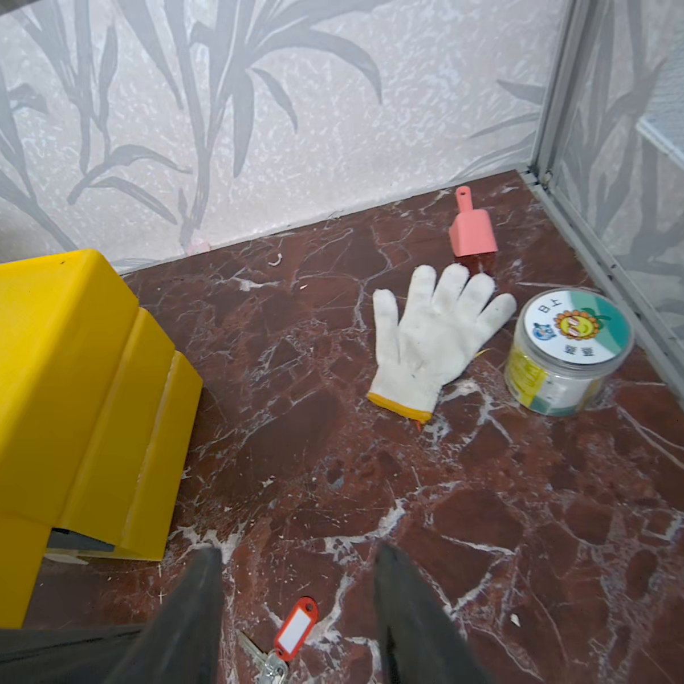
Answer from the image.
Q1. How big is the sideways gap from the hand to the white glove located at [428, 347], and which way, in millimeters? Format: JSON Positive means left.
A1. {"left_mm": -152}

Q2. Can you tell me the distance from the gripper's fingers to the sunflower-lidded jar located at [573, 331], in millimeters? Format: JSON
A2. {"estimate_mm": 343}

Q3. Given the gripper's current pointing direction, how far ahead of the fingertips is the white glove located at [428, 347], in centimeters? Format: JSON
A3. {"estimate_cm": 34.1}

